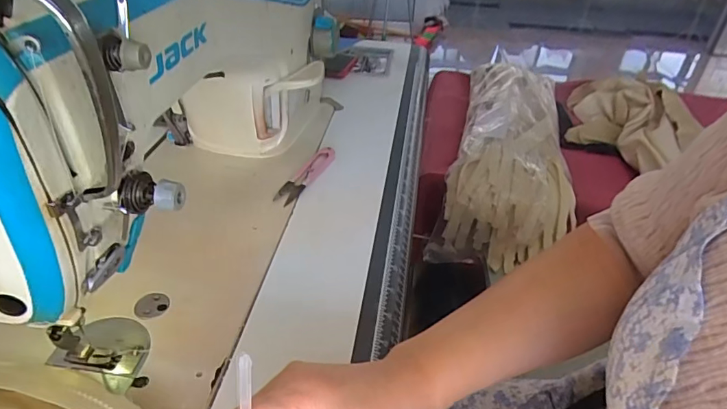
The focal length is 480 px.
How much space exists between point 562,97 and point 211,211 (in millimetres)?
919

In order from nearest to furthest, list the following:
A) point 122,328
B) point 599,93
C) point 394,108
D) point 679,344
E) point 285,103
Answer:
point 679,344, point 122,328, point 285,103, point 394,108, point 599,93

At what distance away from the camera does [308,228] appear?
42.9cm

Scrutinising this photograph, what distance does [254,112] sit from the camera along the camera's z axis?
19.07 inches

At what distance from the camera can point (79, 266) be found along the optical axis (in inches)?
9.95

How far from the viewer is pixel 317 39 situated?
505mm

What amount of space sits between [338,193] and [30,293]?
11.16 inches

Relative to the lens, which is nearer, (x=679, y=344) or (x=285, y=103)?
(x=679, y=344)

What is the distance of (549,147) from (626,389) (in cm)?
73.3

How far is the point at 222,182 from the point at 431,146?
59.6 cm

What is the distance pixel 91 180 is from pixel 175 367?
0.475ft

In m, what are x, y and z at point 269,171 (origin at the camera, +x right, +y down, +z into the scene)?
(-0.100, -0.034, 0.504)

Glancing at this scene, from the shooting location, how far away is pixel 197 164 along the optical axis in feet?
1.705

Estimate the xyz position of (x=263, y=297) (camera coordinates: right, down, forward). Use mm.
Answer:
(-77, 72, 368)

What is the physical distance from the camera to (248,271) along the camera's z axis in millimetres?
397

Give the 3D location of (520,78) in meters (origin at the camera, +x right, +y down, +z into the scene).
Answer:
(0.343, -0.275, 1.046)

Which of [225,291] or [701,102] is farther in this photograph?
[701,102]

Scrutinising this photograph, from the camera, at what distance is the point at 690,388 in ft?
0.690

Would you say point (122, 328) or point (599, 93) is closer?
point (122, 328)

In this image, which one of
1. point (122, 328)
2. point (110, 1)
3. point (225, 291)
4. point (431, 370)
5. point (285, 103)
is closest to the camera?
point (110, 1)

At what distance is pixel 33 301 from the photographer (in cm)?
24.0

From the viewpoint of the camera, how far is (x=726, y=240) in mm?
228

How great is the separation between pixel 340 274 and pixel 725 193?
26.0cm
